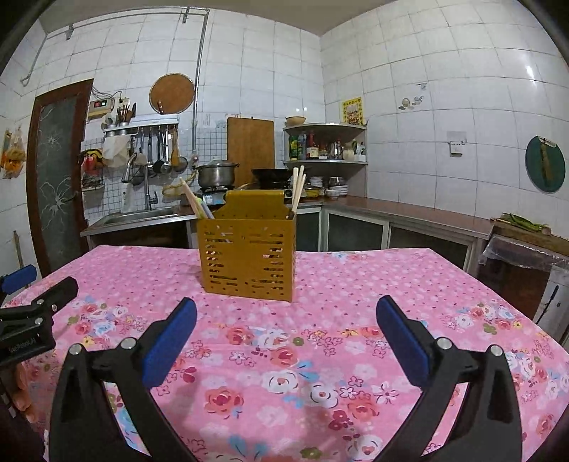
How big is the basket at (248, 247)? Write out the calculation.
True size ≈ 18.2 cm
Opposite edges: (244, 296), (247, 190)
Size in the image = √((247 - 244)² + (296 - 190)²) = 106 px
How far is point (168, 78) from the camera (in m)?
1.206
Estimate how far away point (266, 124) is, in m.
1.751
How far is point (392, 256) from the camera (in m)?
0.506
